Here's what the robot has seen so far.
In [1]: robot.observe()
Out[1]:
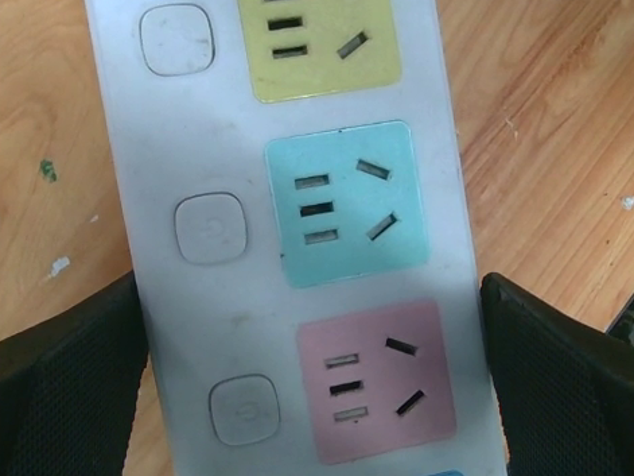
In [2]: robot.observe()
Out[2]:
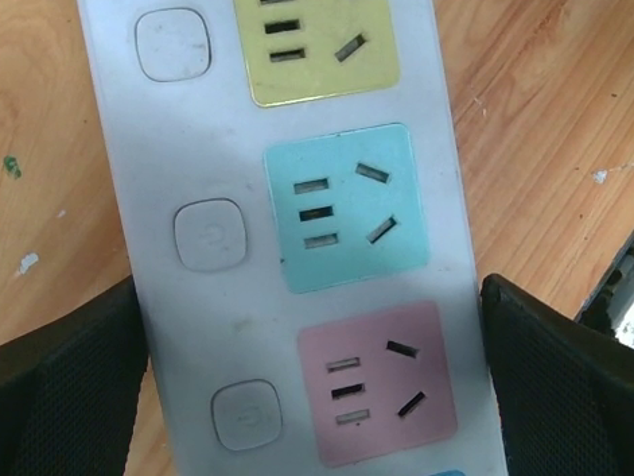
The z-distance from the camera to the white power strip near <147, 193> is 12.4cm.
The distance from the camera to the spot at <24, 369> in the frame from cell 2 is 8.6cm.
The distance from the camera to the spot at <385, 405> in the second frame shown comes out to 13.4cm.
